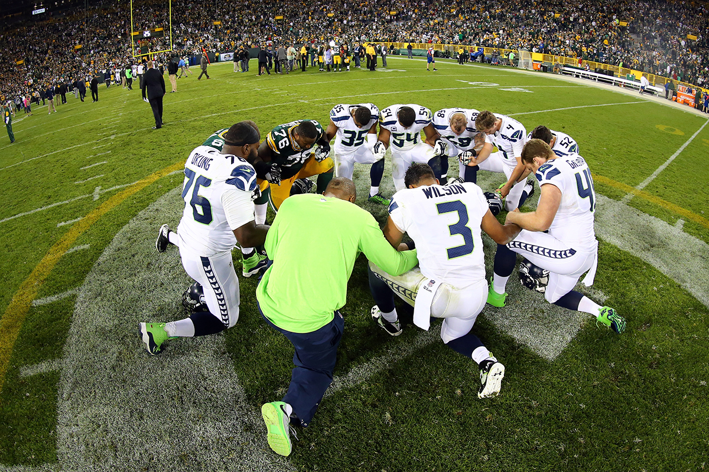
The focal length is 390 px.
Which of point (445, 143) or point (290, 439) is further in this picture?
point (445, 143)

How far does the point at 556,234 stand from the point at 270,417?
2.86m

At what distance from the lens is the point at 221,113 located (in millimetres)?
12219

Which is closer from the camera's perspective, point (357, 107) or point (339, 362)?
point (339, 362)

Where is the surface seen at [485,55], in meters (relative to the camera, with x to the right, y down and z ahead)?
(9.12, -12.62, 27.52)

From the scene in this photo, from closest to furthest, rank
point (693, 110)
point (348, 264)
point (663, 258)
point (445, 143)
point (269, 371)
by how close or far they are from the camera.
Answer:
point (348, 264) < point (269, 371) < point (663, 258) < point (445, 143) < point (693, 110)

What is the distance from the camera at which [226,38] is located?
37062mm

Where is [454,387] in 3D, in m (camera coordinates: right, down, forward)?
(0.81, 1.22, 3.18)

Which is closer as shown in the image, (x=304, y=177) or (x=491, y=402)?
(x=491, y=402)

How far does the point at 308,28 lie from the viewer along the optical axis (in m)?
37.9

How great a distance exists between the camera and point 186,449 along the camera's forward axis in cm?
282

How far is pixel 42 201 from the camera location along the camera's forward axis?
23.5 ft

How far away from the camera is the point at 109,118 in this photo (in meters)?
13.5

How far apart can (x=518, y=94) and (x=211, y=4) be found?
3949 cm

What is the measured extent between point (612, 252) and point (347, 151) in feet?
12.8

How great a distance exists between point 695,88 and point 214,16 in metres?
40.6

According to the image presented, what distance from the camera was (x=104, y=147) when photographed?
394 inches

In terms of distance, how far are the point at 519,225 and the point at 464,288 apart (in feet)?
2.90

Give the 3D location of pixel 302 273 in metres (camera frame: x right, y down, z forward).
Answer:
(-0.33, 0.24, 2.54)

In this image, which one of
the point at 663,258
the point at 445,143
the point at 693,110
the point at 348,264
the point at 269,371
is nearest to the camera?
the point at 348,264

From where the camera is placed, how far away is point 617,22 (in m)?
30.2

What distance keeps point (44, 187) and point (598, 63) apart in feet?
91.9

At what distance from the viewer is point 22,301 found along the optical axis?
448cm
